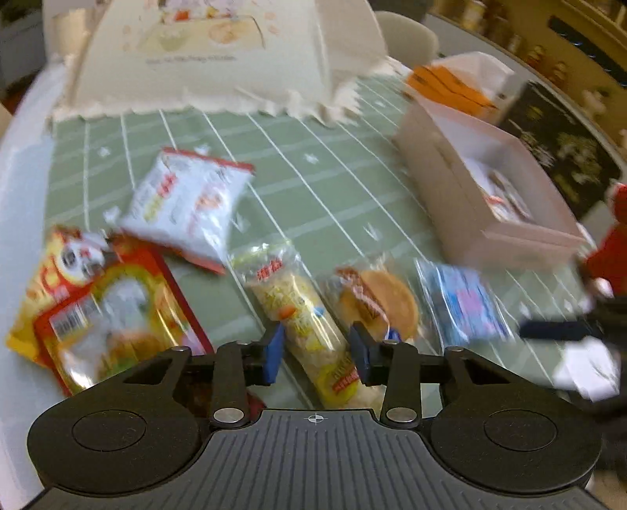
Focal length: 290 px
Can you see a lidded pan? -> No.
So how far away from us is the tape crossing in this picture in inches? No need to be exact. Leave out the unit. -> Tape crossing not found.
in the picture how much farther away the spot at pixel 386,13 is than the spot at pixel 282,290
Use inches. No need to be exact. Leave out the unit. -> 27
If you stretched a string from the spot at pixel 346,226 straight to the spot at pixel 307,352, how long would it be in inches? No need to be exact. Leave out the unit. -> 5
